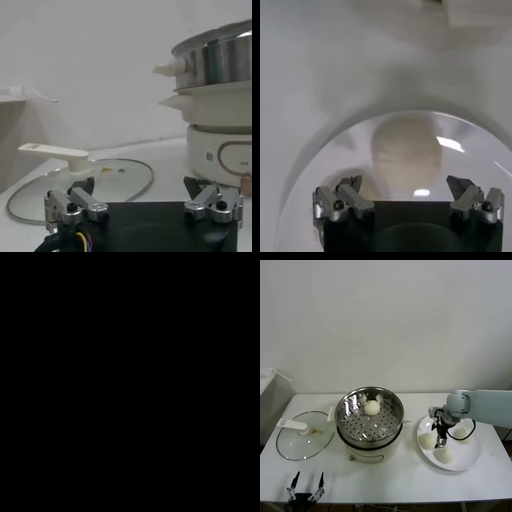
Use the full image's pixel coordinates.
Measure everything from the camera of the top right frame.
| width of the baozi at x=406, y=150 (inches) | 3 |
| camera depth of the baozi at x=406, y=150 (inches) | 11 |
